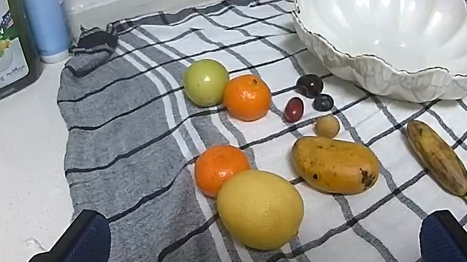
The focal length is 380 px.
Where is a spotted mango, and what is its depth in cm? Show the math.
Position in the image: (335, 164)
Edges: (290, 157), (379, 176)
Span in pixels = √((379 − 290)² + (176 − 157)²) = 91 px
Actual span ≈ 7.5 cm
Distance = focal length × actual span ÷ span in pixels = 380 × 7.5 ÷ 91 = 31.3 cm
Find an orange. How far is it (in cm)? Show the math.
Position in the image: (222, 169)
Edges: (196, 185), (240, 149)
Span in pixels = √((240 − 196)² + (185 − 149)²) = 57 px
Actual span ≈ 4.6 cm
Distance = focal length × actual span ÷ span in pixels = 380 × 4.6 ÷ 57 = 30.7 cm
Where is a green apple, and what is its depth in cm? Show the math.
Position in the image: (207, 82)
Edges: (206, 59), (206, 107)
Span in pixels = 107 − 59 = 48 px
Actual span ≈ 5.0 cm
Distance = focal length × actual span ÷ span in pixels = 380 × 5.0 ÷ 48 = 39.6 cm
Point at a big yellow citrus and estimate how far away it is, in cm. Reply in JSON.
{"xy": [261, 209], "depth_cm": 24.1}
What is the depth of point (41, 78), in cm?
45.1
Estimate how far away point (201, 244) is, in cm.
26.5
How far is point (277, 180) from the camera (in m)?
0.258
